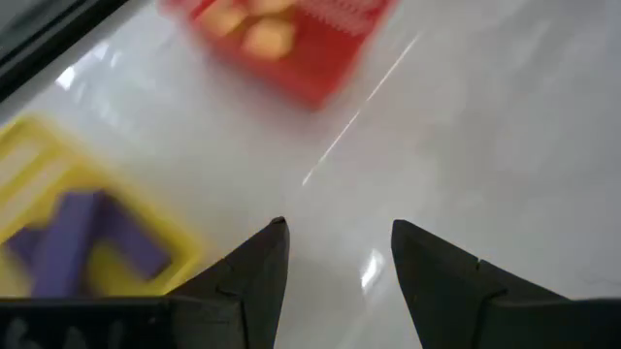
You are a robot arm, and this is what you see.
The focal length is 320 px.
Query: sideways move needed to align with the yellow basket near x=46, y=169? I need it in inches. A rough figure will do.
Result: 8 in left.
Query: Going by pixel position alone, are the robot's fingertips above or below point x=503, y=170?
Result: Below.
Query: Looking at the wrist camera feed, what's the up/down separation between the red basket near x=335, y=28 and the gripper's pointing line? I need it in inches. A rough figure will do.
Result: 3 in up.
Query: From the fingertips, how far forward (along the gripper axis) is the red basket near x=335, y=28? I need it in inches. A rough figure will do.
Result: 9 in.
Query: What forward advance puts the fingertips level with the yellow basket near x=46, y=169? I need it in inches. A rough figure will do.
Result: 4 in.
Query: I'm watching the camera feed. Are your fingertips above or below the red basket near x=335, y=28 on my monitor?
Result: Below.
